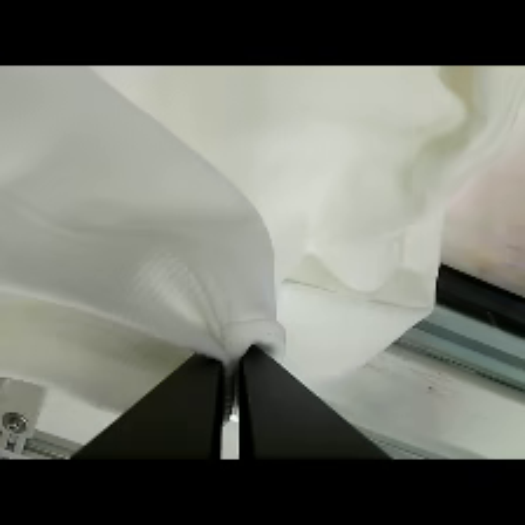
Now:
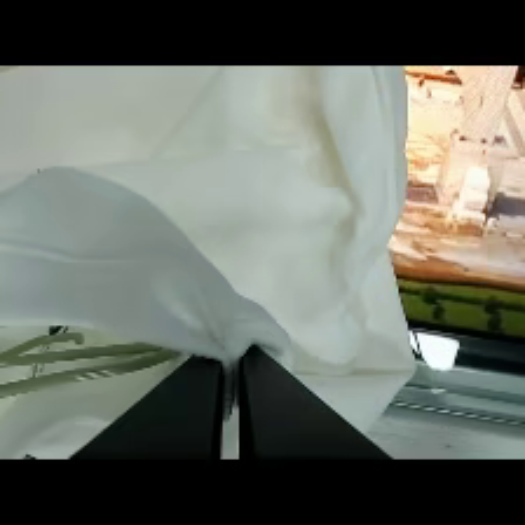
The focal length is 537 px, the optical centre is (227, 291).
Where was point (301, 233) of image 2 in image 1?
[383, 144]
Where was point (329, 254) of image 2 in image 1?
[401, 174]
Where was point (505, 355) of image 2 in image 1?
[514, 315]
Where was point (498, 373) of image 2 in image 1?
[500, 331]
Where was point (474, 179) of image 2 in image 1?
out of view
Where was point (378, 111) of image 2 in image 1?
out of view
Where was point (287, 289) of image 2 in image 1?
[346, 200]
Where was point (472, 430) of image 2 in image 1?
[457, 379]
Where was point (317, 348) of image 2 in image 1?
[352, 269]
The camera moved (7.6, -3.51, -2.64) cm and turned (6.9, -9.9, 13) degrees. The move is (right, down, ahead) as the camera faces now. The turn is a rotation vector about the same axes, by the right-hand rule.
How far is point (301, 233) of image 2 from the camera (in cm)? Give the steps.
Match in image 1: (383, 144)
Lens distortion: small
Corrected for the turn = (383, 144) rotated by (-6.9, 9.9, -13) degrees = (451, 162)
Disparity in x = 451 − 301 = 150 px
Pixels from centre = 451 − 227 = 224 px
Depth = (focal length × move right − pixels from centre × move ahead) ÷ disparity = (537 × 7.6 − 224 × (-2.64)) ÷ 150 = (4081.2 − (-591.36)) ÷ 150 = 4672.56 ÷ 150 = 31.2 cm
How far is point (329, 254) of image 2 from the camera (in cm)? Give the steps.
Match in image 1: (401, 174)
Lens distortion: small
Corrected for the turn = (401, 174) rotated by (-6.9, 9.9, -13) degrees = (478, 186)
Disparity in x = 478 − 329 = 149 px
Pixels from centre = 478 − 227 = 251 px
Depth = (focal length × move right − pixels from centre × move ahead) ÷ disparity = (537 × 7.6 − 251 × (-2.64)) ÷ 149 = (4081.2 − (-662.64)) ÷ 149 = 4743.84 ÷ 149 = 31.8 cm
